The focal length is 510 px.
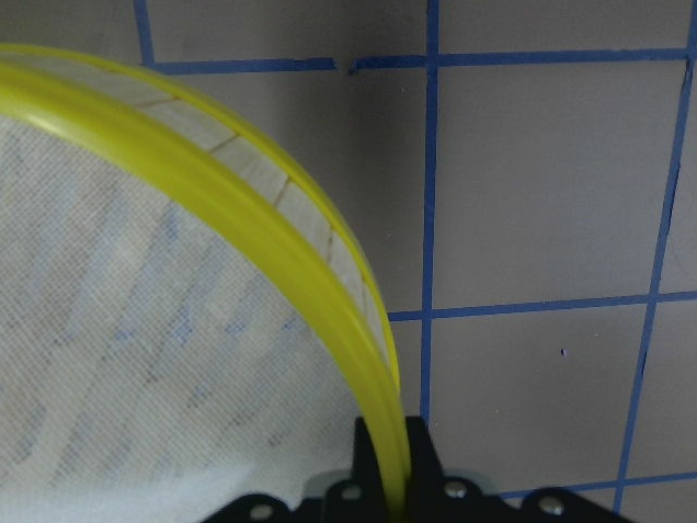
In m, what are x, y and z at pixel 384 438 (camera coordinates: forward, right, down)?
(0.117, 0.008, 0.041)

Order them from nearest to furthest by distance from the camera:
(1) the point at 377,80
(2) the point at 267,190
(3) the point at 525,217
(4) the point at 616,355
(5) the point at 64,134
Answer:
1. (5) the point at 64,134
2. (2) the point at 267,190
3. (1) the point at 377,80
4. (3) the point at 525,217
5. (4) the point at 616,355

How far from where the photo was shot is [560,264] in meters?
0.503

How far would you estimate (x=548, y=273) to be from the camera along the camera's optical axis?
1.657 ft

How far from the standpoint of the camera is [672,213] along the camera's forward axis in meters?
0.494

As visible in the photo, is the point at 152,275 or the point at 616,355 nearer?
the point at 152,275

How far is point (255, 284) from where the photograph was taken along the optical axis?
0.143m

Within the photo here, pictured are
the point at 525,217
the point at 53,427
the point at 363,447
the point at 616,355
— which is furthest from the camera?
the point at 616,355

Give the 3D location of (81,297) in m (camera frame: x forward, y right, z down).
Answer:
(0.145, -0.076, 0.010)

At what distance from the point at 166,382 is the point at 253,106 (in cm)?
32.5

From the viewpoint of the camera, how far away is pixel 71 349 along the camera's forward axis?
0.497 feet

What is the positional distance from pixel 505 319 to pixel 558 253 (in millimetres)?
84

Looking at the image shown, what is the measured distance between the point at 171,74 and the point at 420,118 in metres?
0.213

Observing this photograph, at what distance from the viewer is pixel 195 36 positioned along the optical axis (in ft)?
1.351

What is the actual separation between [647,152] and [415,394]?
328 millimetres

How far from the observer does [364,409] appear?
0.375 ft

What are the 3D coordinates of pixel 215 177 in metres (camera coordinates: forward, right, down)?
(0.093, -0.024, -0.015)

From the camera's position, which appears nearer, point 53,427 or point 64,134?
point 64,134

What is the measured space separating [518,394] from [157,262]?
49.4 centimetres

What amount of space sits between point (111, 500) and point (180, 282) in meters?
0.085

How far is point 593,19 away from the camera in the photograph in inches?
16.95

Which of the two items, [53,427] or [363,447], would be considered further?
[53,427]

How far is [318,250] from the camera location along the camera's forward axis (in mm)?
110
